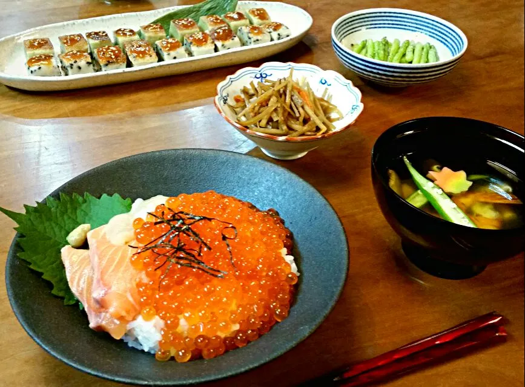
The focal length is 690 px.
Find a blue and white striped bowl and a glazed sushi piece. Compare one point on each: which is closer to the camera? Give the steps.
Blue and white striped bowl: pixel (401, 31), depth ~ 75.7 cm
Glazed sushi piece: pixel (76, 62), depth ~ 67.8 cm
Compare the depths: 67.8 < 75.7
Closer to the camera: glazed sushi piece
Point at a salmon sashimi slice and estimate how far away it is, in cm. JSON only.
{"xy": [114, 276], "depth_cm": 45.0}
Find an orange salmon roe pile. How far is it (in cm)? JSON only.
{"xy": [208, 292], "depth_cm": 44.0}
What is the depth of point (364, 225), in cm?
54.1
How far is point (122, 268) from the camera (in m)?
0.455
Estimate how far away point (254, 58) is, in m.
0.721
